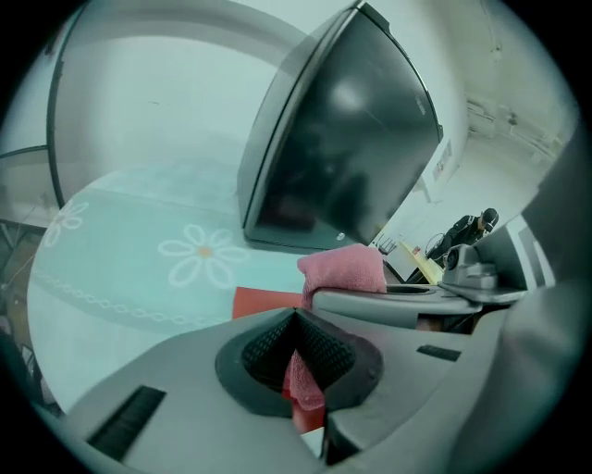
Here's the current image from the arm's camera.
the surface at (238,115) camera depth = 0.488 m
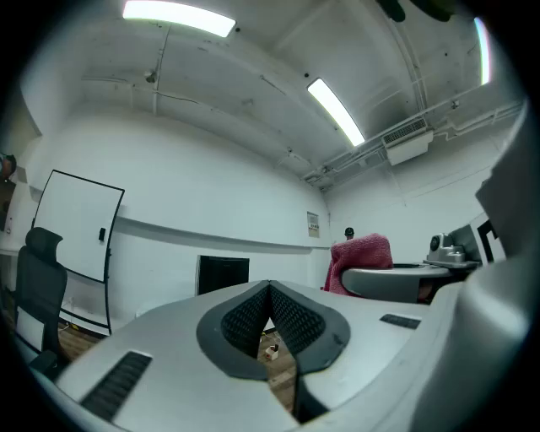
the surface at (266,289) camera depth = 0.098 m
